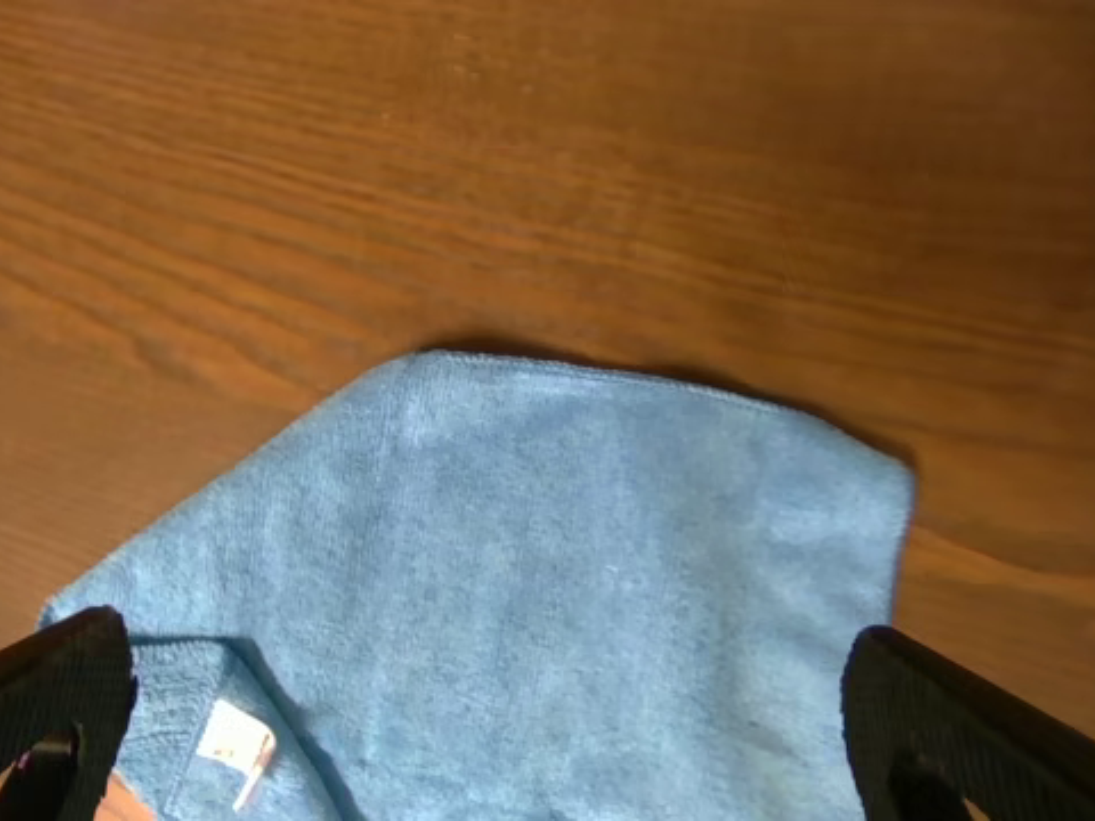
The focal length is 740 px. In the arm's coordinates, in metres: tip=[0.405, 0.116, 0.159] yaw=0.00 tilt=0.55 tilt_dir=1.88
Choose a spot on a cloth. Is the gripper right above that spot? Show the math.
Cloth: pixel (528, 582)
Where the gripper would land: (572, 551)
Gap right in the image ≈ -0.015 m
Gap up in the image ≈ -0.012 m
Image right, in the arm's axes = (cos(yaw), sin(yaw)) = (cos(0.00), sin(0.00)) = (1.000, 0.000)
Image up, in the arm's axes = (-sin(yaw), cos(yaw)) = (0.000, 1.000)
Move = gap right · image right + gap up · image up = -0.015 · (1.000, 0.000) + (-0.012) · (0.000, 1.000) = (-0.015, -0.012) m
New position = tip + move = (0.405, 0.116) + (-0.015, -0.012) = (0.390, 0.104) m
Distance to move = √((-0.015)² + (-0.012)²) = 0.019 m
Lined up (within 0.02 m)? 0.019 < 0.02, so yes
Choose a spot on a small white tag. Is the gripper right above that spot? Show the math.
Small white tag: pixel (240, 742)
Where the gripper would land: (572, 551)
Gap right in the image ≈ -0.115 m
Gap up in the image ≈ -0.070 m
Image right, in the arm's axes = (cos(yaw), sin(yaw)) = (cos(0.00), sin(0.00)) = (1.000, 0.000)
Image up, in the arm's axes = (-sin(yaw), cos(yaw)) = (0.000, 1.000)
Move = gap right · image right + gap up · image up = -0.115 · (1.000, 0.000) + (-0.070) · (0.000, 1.000) = (-0.115, -0.070) m
New position = tip + move = (0.405, 0.116) + (-0.115, -0.070) = (0.290, 0.046) m
Distance to move = √((-0.115)² + (-0.070)²) = 0.135 m
Lined up (within 0.02 m)? 0.135 ≥ 0.02, so no
